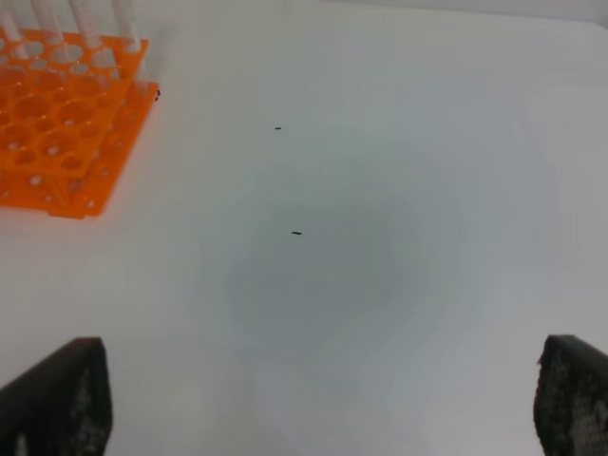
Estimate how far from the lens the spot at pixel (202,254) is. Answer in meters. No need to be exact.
~0.46 m

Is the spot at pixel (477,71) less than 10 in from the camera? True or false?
false

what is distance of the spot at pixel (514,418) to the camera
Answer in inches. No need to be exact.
~15 in

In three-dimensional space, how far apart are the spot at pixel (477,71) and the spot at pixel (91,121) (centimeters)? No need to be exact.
~39 cm

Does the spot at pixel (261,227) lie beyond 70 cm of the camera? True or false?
false

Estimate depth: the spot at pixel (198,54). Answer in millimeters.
~624 mm

